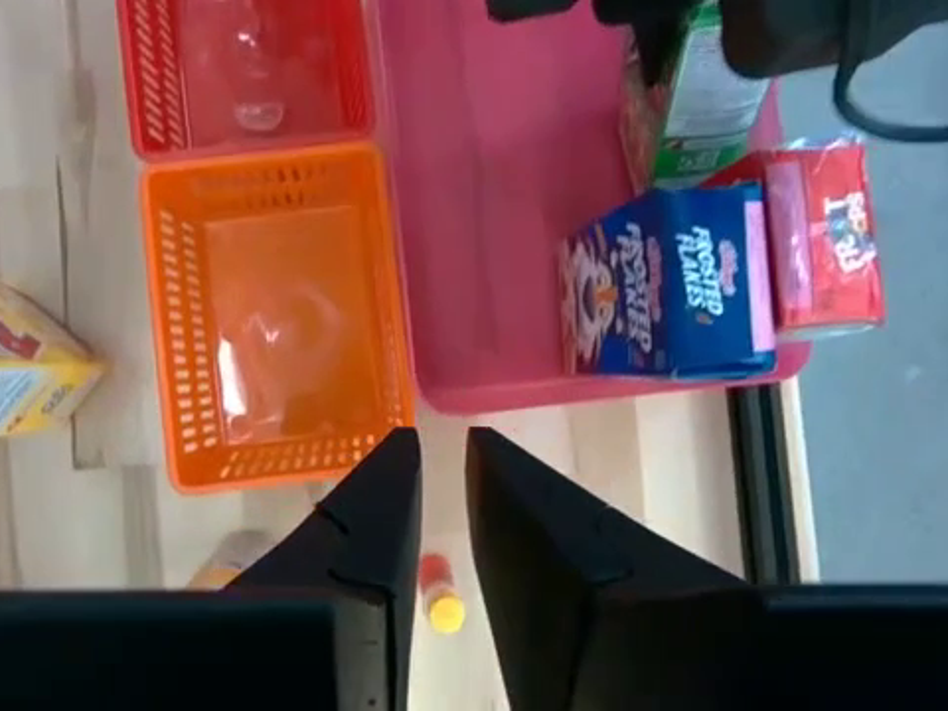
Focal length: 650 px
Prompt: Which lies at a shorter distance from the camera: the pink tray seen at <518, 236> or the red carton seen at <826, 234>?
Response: the red carton

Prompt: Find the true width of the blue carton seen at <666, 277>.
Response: I'd put it at 6.9 cm.

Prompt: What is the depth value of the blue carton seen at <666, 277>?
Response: Looks like 23.5 cm.

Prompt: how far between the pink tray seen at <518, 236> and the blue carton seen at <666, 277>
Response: Around 13.3 cm.

